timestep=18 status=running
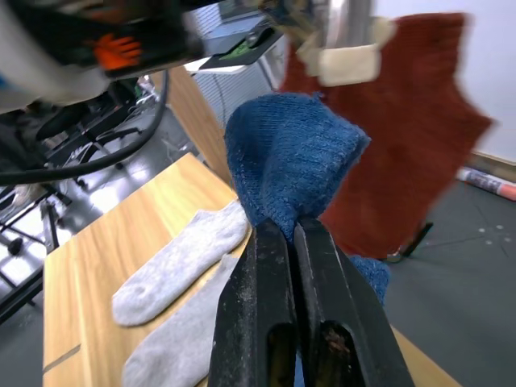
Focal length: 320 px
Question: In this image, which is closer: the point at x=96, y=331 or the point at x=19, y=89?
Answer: point at x=19, y=89

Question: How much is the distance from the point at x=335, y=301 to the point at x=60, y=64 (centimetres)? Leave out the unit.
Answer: 10.3

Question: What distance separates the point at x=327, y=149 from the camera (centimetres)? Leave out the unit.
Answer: 10.3

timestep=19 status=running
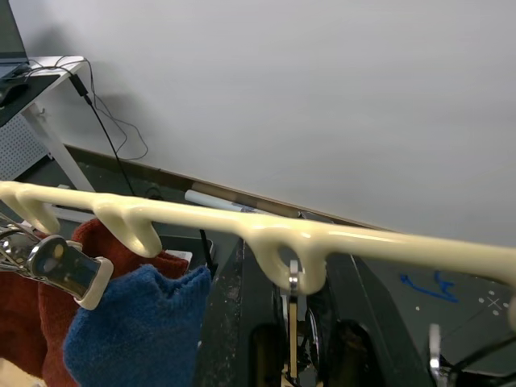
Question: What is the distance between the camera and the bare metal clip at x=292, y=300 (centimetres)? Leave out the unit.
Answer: 7.2

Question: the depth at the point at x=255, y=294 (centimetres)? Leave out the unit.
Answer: 6.5

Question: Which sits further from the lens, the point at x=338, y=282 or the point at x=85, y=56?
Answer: point at x=85, y=56

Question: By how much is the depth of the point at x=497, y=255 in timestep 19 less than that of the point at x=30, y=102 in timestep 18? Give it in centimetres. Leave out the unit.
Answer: 3.3

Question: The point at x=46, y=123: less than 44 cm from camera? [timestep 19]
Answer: No

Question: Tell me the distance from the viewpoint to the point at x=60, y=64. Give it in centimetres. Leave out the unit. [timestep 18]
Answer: 9.4

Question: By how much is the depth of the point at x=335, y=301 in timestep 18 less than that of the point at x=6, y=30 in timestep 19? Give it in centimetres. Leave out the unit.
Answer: 81.4

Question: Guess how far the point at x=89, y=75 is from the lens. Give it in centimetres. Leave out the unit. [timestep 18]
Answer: 10.3

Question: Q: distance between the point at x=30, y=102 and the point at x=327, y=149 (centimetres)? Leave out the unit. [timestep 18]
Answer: 9.4

